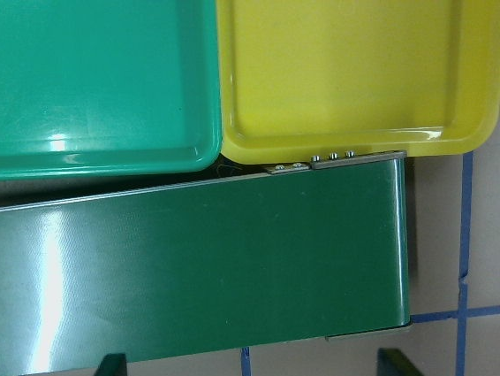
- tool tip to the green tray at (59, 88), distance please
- Approximately 32.3 cm.
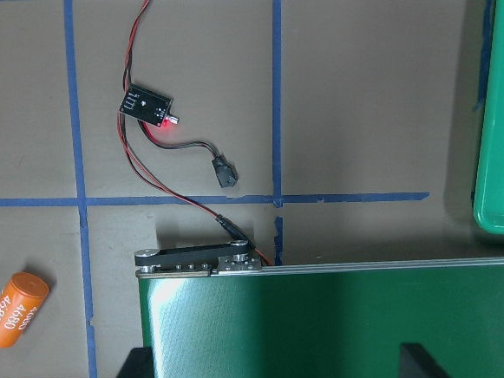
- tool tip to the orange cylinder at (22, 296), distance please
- Approximately 40.6 cm.
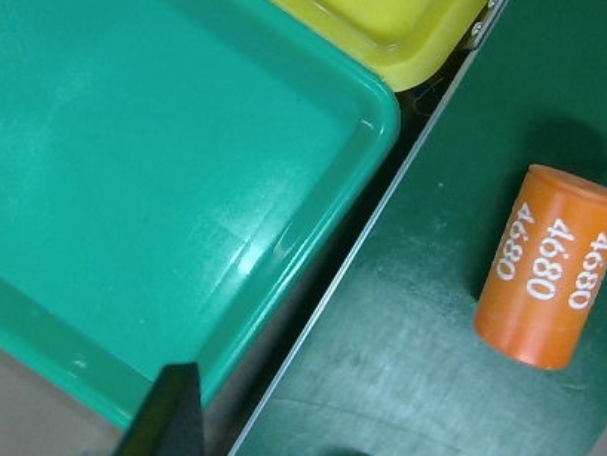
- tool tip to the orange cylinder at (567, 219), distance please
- Approximately 15.5 cm.
